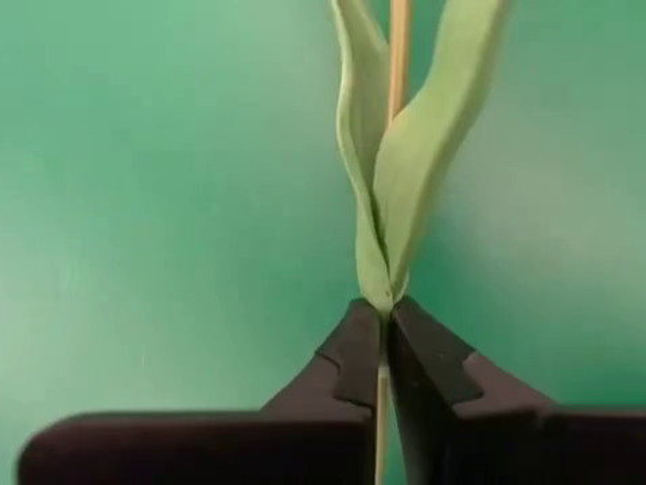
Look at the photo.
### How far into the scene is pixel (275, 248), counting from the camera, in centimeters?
14.4 centimeters

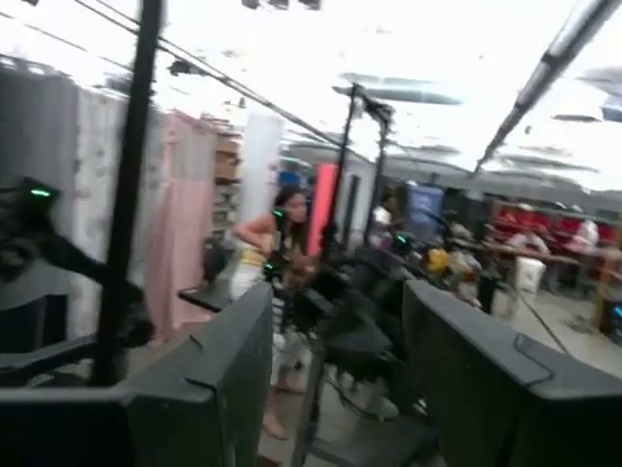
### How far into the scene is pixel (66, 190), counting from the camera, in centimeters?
247.3 centimeters

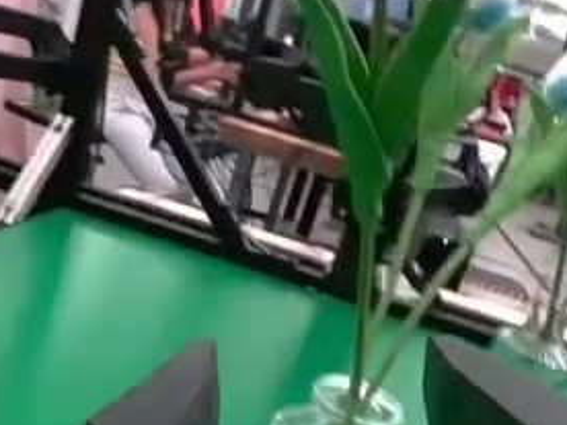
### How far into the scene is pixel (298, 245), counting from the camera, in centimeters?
83.7 centimeters

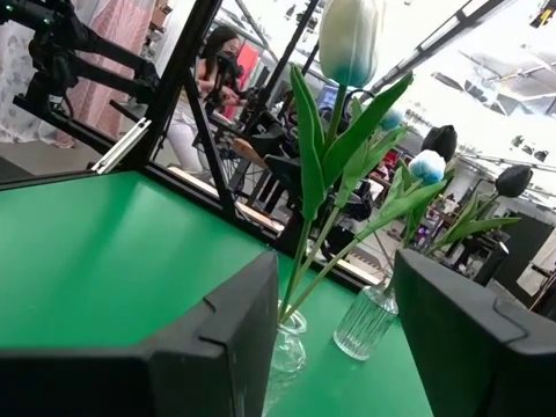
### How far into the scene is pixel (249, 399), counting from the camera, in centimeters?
7.8 centimeters

